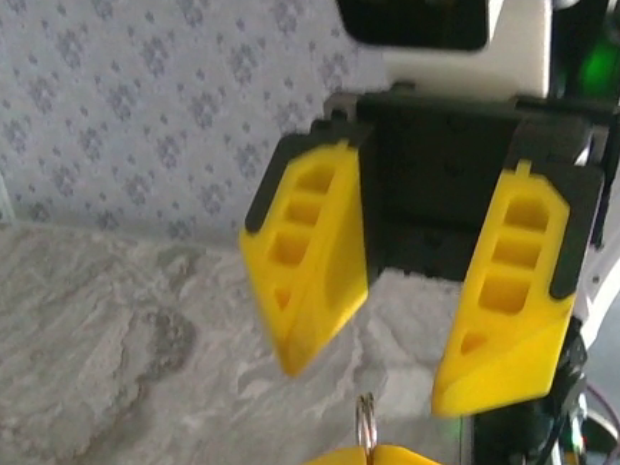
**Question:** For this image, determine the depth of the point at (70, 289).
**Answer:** Relative to the camera, the point at (70, 289) sits at a depth of 696 mm.

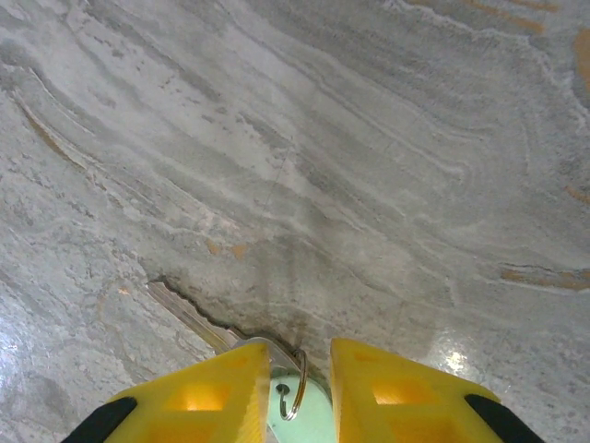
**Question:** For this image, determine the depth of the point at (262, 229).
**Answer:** Relative to the camera, the point at (262, 229) sits at a depth of 94 mm.

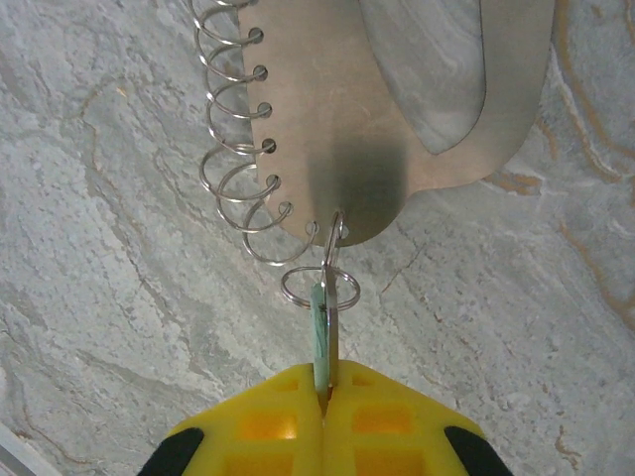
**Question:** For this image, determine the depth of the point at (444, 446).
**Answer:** Relative to the camera, the point at (444, 446) sits at a depth of 58 mm.

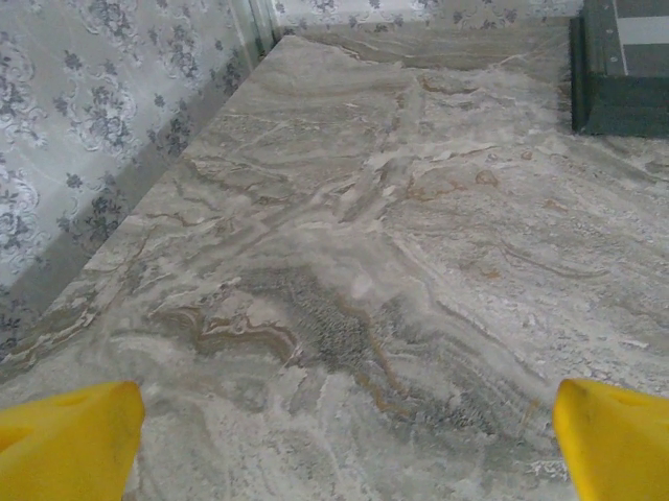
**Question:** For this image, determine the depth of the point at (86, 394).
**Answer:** Relative to the camera, the point at (86, 394) sits at a depth of 83 mm.

